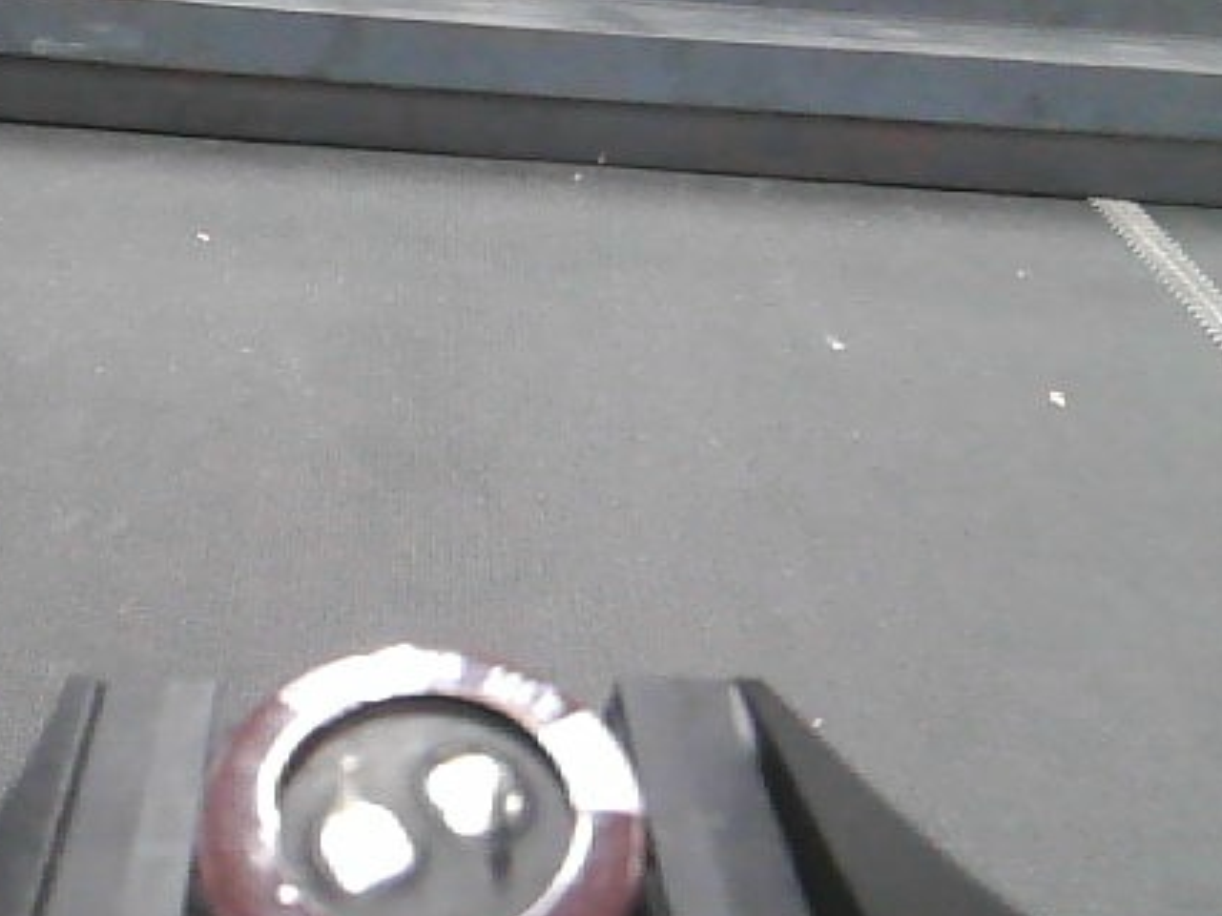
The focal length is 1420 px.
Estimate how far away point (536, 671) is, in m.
0.465
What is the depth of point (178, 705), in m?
0.104
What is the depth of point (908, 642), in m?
0.489
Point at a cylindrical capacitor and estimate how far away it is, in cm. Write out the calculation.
Position in the image: (424, 822)
Opposite edges: (201, 888), (639, 888)
Size in the image = 639 - 201 = 438 px
True size: about 2.7 cm
Depth = focal length * true size / size in the image = 1420 * 2.7 / 438 = 8.8 cm
